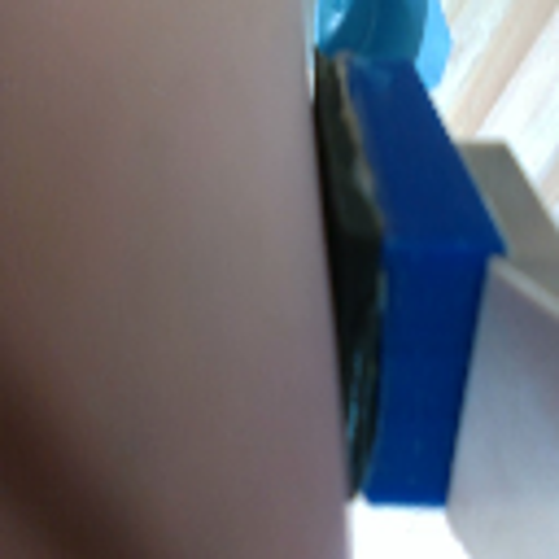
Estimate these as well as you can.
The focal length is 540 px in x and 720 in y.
I need to know which is nearer the camera, the point at 399,28 or the point at 517,54. Tell me briefly.
=> The point at 399,28, I think.
I need to know which is nearer the camera, the point at 382,517 or the point at 495,93. Tell me briefly.
=> The point at 495,93, I think.
I need to know which is nearer the camera, the point at 382,50 or the point at 521,150. Tell me briefly.
=> The point at 382,50, I think.
